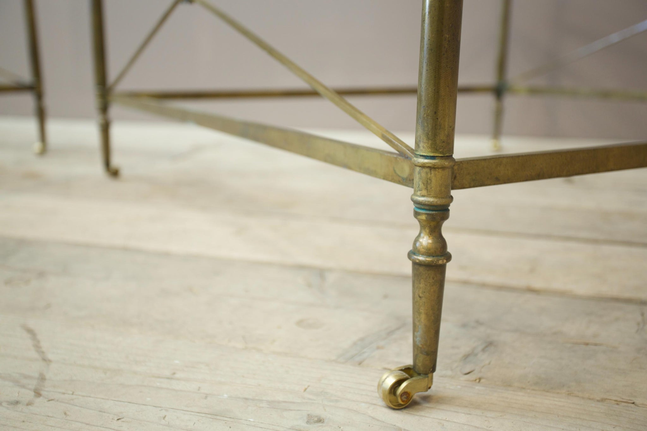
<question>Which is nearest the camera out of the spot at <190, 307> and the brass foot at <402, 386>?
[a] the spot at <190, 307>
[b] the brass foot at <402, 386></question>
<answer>[b]</answer>
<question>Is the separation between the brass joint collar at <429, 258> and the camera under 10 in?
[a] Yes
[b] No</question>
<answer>[b]</answer>
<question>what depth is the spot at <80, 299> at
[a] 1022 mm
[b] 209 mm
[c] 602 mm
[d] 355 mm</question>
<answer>[c]</answer>
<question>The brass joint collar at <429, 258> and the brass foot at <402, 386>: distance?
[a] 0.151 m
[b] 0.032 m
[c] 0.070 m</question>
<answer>[c]</answer>
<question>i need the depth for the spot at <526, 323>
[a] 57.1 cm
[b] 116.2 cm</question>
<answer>[a]</answer>
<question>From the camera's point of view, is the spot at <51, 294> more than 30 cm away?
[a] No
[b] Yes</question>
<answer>[b]</answer>
